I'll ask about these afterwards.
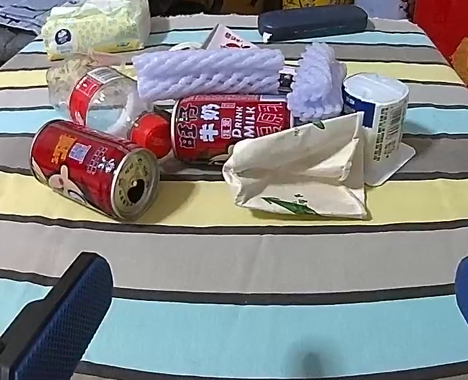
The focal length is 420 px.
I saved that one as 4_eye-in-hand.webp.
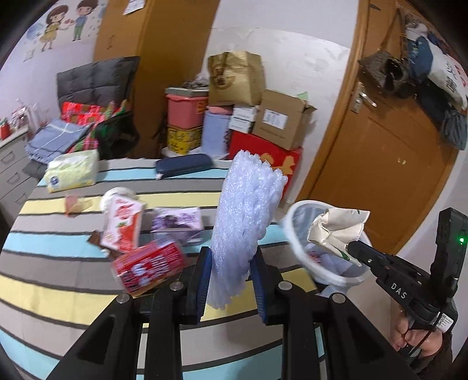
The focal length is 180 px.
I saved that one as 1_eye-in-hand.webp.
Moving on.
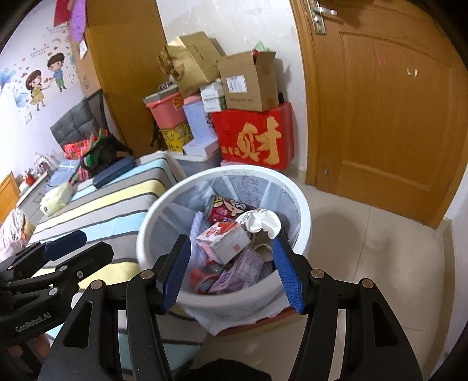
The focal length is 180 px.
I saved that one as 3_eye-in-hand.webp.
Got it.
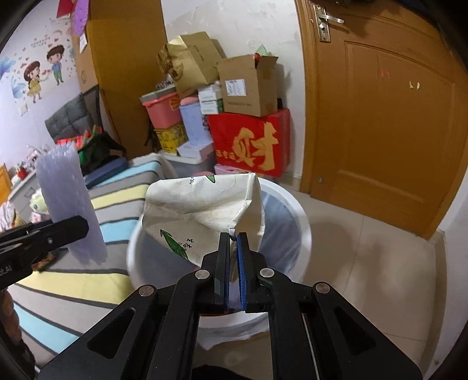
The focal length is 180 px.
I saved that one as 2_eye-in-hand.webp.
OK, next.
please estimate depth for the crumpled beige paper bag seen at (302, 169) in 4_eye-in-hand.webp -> 10.0 inches.
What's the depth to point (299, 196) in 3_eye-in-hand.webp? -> 8.7 inches.
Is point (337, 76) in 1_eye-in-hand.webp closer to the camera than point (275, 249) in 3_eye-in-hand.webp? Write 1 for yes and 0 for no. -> 0
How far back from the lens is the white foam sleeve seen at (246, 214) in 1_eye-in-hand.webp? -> 4.1 inches.
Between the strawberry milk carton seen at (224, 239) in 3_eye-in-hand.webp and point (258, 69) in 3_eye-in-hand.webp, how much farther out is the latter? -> 13.6 inches.
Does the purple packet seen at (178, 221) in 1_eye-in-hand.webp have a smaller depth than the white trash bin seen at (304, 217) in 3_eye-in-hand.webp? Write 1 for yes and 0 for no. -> 0
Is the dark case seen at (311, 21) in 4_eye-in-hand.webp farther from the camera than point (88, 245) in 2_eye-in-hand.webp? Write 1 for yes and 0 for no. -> 1
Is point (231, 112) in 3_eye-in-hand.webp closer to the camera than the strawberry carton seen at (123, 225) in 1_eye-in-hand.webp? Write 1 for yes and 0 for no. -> 0
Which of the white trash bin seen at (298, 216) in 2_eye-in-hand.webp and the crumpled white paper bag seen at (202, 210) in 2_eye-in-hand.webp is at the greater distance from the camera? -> The white trash bin.
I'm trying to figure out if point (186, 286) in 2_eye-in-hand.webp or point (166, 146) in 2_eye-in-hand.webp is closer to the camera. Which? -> Point (186, 286) in 2_eye-in-hand.webp.
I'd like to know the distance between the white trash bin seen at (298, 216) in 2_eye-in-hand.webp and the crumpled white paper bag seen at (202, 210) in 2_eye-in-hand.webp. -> 5.2 inches.
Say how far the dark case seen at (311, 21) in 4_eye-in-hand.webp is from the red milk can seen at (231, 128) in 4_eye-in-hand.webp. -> 11.1 inches.
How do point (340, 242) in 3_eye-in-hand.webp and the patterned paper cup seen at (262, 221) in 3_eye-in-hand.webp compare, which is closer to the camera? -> The patterned paper cup seen at (262, 221) in 3_eye-in-hand.webp.
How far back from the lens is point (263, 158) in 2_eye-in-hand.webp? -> 32.6 inches.
